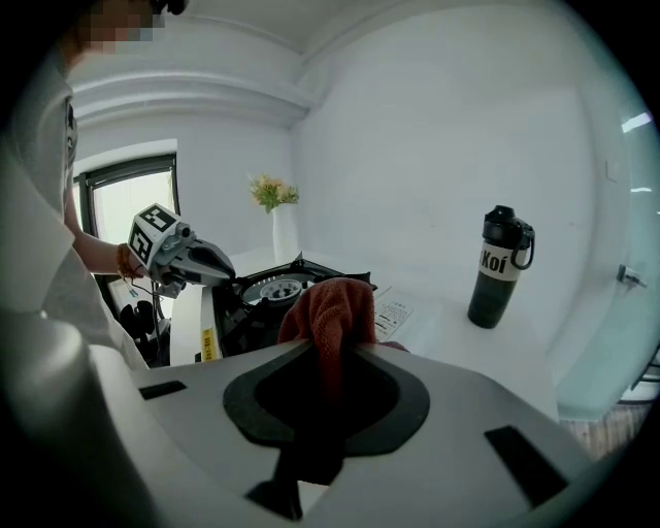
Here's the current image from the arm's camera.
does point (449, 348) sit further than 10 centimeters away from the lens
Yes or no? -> yes
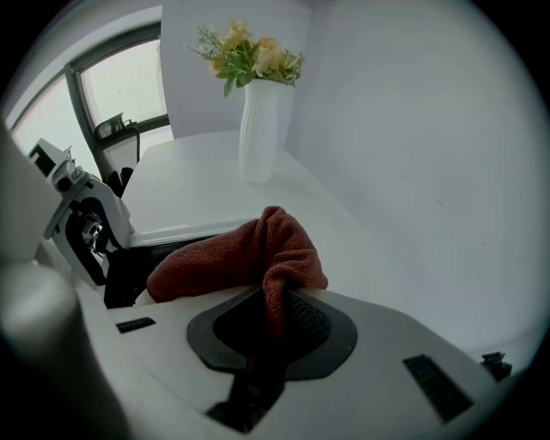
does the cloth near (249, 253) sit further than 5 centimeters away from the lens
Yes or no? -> yes
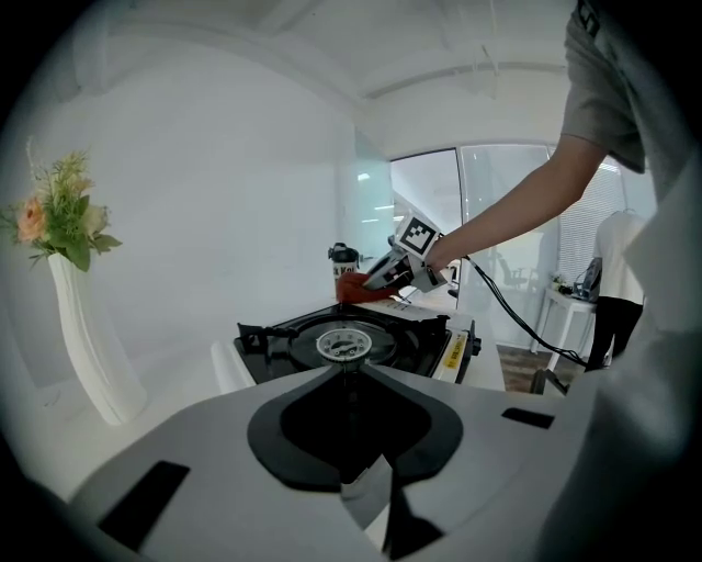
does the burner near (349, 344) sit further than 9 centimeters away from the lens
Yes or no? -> yes
